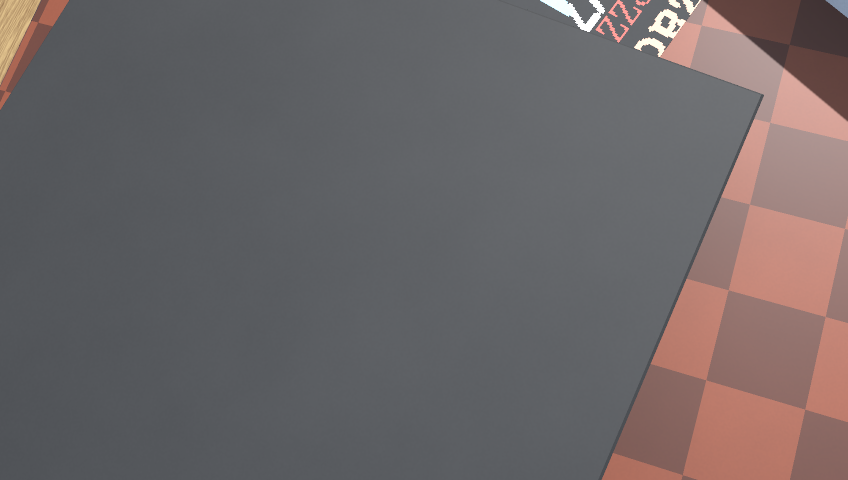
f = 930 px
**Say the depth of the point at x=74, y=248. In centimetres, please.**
The point at x=74, y=248 appears at a camera distance of 26.5 centimeters.

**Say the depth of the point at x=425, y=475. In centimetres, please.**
The point at x=425, y=475 appears at a camera distance of 23.5 centimeters.

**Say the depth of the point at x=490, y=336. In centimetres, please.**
The point at x=490, y=336 appears at a camera distance of 24.3 centimeters.

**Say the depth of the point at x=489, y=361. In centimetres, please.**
The point at x=489, y=361 appears at a camera distance of 24.1 centimeters.

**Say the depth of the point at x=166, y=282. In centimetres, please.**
The point at x=166, y=282 appears at a camera distance of 25.8 centimeters.

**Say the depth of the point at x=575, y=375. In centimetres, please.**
The point at x=575, y=375 appears at a camera distance of 23.8 centimeters.

